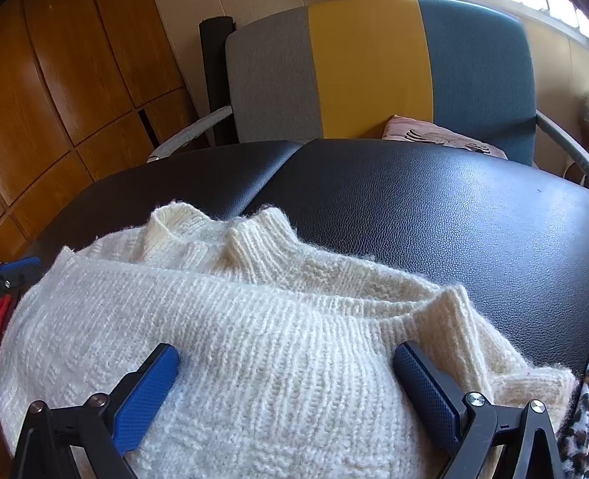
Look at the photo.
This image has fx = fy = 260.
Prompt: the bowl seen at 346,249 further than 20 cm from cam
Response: Not visible.

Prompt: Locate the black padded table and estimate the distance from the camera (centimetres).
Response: 454,218, 20 cm

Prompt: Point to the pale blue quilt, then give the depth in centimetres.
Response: Can't see any pale blue quilt.

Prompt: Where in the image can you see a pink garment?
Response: 433,134

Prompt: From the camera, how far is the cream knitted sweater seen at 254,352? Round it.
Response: Around 10 cm.

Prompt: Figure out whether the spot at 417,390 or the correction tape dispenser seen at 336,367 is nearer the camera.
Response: No correction tape dispenser in this image.

